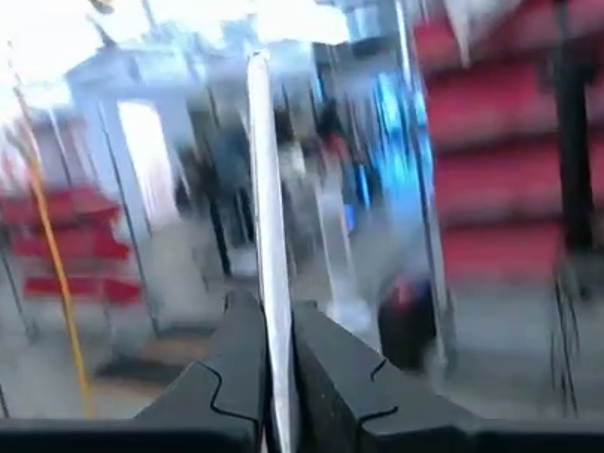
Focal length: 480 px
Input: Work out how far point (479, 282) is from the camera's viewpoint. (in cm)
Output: I'd say 236 cm.
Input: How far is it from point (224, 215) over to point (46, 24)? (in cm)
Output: About 198 cm, straight-line.
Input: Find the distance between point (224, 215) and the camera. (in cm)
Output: Depth: 401 cm.
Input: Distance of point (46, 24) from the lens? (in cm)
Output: 341 cm, roughly.
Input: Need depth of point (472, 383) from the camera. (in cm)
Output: The camera is 228 cm from point (472, 383).
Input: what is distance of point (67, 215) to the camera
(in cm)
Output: 350 cm or so.
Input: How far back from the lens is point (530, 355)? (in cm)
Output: About 241 cm from the camera.
